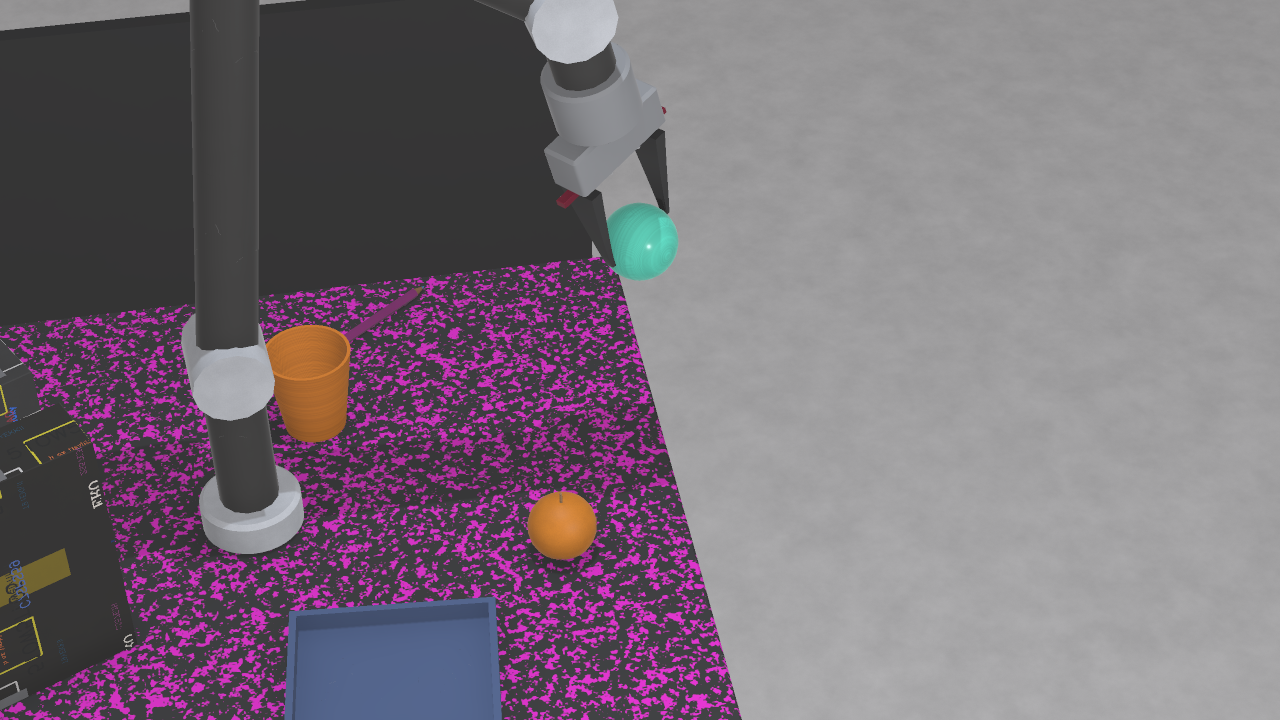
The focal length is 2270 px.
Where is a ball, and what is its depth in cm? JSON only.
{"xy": [642, 241], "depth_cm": 190.8}
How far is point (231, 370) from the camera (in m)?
1.85
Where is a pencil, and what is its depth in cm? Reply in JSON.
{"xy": [383, 314], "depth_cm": 222.6}
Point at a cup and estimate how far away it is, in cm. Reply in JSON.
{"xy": [311, 380], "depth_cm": 203.1}
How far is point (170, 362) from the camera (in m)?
2.19
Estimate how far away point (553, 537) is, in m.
1.94
